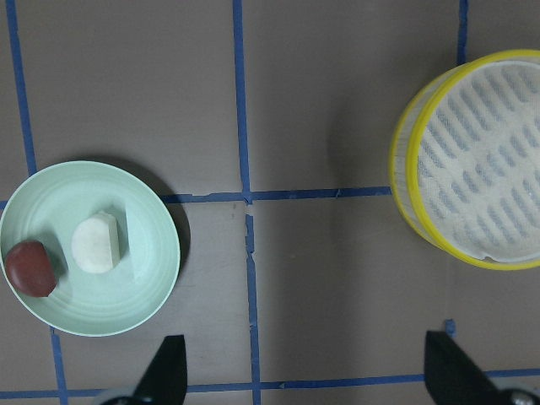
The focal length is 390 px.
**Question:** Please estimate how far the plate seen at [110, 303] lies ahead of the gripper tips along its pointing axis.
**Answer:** Roughly 29.5 centimetres.

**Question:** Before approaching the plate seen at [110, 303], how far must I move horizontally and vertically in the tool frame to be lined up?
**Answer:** Left by 20.8 centimetres and down by 9.5 centimetres.

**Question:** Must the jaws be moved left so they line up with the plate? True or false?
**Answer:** True.

